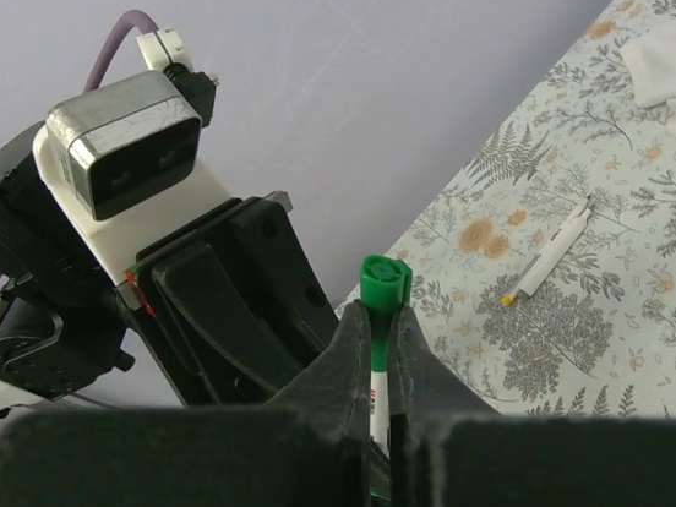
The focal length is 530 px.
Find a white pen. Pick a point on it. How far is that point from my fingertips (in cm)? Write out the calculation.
Where the fingertips would meet: at (382, 316), depth ≈ 14.9 cm
White pen: at (570, 230), depth ≈ 50.2 cm
Ahead = object depth - fingertip depth = 50.2 - 14.9 = 35.3 cm
Right of the fingertips ≈ 17.5 cm
Down from the fingertips ≈ -4.0 cm
Distance = sqrt(ahead^2 + right^2 + down^2) = sqrt(35.3^2 + 17.5^2 + (-4.0)^2) = 39.6 cm
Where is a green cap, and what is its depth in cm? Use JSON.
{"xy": [386, 273], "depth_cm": 13.9}
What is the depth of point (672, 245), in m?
0.429
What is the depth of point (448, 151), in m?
0.740
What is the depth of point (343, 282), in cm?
78.6
